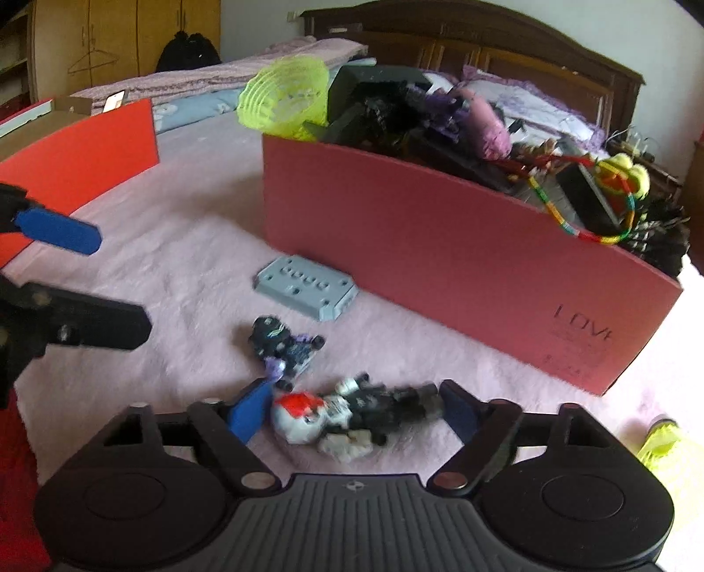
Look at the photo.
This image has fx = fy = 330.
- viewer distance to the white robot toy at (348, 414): 5 in
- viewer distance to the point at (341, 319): 8 in
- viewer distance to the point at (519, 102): 46 in
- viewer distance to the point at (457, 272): 7 in
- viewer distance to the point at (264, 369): 7 in
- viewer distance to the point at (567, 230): 5 in
